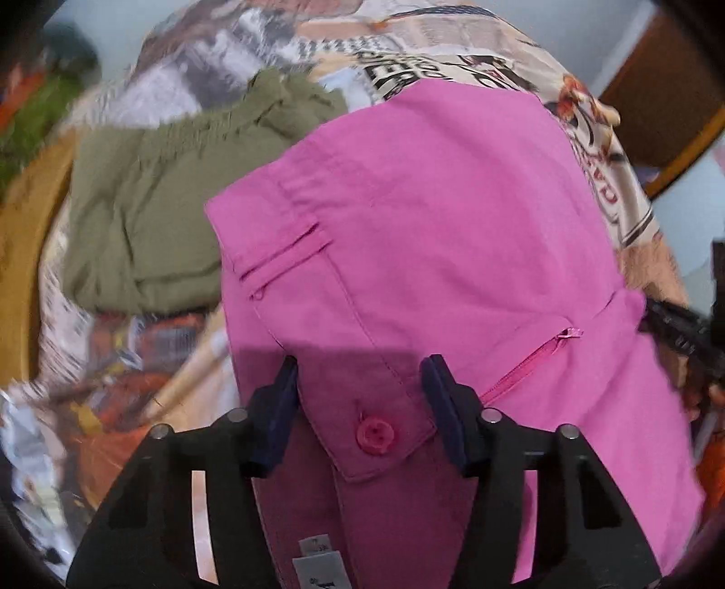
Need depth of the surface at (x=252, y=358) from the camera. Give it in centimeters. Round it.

About 11 cm from the camera.

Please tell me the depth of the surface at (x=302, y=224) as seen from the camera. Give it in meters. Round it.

Around 0.13 m.

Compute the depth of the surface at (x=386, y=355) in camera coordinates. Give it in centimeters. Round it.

Maybe 11 cm.

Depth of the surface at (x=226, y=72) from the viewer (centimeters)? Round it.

Depth: 25 cm.

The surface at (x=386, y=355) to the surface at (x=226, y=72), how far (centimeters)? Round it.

approx 39 cm

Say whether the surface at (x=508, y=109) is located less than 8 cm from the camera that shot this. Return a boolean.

false

